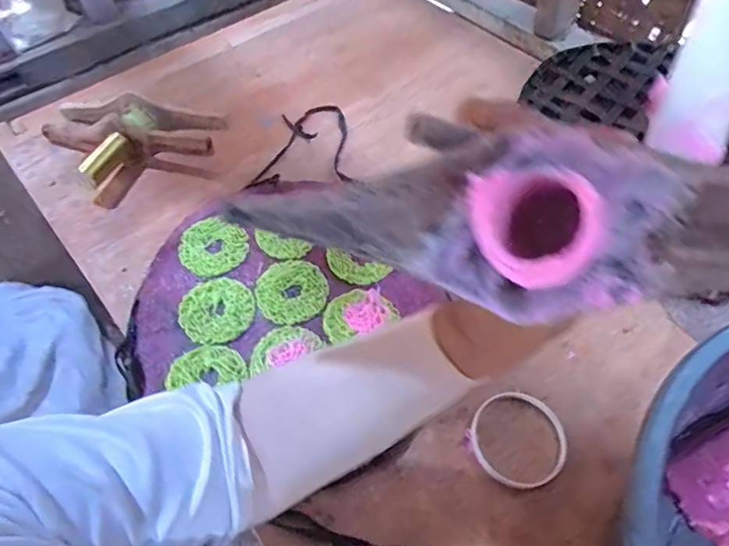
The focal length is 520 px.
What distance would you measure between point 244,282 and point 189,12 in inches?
34.55

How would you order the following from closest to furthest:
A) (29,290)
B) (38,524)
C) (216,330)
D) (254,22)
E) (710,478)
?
(38,524), (710,478), (216,330), (254,22), (29,290)

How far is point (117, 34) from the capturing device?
1.078 meters

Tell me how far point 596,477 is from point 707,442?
0.348ft

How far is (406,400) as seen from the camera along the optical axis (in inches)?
11.42

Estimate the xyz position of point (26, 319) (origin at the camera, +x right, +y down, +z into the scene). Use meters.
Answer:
(-0.815, 0.112, 1.245)

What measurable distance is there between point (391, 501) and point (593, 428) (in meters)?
0.212

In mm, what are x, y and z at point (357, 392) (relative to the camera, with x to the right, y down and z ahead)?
(-4, 71, 305)

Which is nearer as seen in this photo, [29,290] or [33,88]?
[33,88]

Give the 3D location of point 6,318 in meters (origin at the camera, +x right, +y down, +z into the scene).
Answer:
(-0.851, 0.108, 1.227)

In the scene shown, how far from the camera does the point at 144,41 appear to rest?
113.5 cm

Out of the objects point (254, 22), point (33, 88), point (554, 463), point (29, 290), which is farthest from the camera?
point (29, 290)

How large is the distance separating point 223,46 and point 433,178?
0.821 m

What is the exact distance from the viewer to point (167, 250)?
621 millimetres

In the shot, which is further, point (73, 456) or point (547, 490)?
point (547, 490)

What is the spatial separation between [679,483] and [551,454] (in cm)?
11.3

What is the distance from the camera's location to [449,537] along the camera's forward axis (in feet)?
1.500

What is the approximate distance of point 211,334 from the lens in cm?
55.8

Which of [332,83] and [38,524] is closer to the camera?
[38,524]

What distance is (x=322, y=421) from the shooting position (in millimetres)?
315

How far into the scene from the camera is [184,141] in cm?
66.4

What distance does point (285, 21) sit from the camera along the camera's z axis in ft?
3.042

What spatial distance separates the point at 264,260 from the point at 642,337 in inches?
17.06
